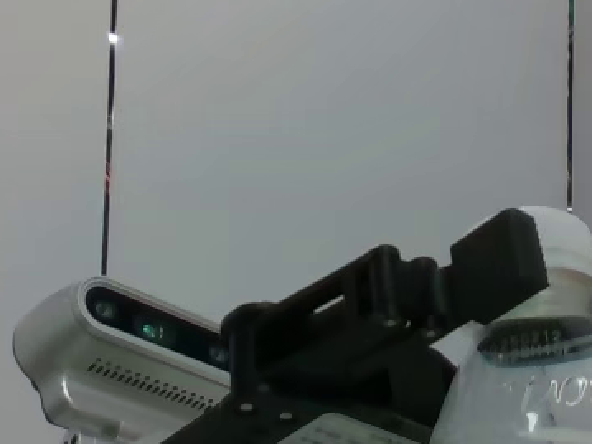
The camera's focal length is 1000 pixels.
Operator: At what distance from the camera does the spot at pixel (591, 152) appear? Use cm. Leave out the unit.
Robot: 87.3
Operator: what is distance of the spot at pixel (589, 142) to the camera
Use cm. Leave out the unit.
Robot: 87.8
Operator: Can you estimate how far the spot at pixel (282, 296) is from the spot at pixel (234, 32)? Use cm. Leave out the unit.
Robot: 22.1
Operator: What's the distance to the spot at pixel (408, 126) from the camera position? Use cm. Leave out the unit.
Robot: 86.5
Operator: distance from camera to the spot at pixel (234, 32)? Use cm. Leave out the unit.
Robot: 84.1
Operator: Give me the range from the camera to the spot at pixel (574, 93). Use cm. Leave out the unit.
Robot: 90.7
Operator: Give the depth of the spot at pixel (220, 91) relative to the camera. Use cm. Leave out the unit.
Robot: 83.0
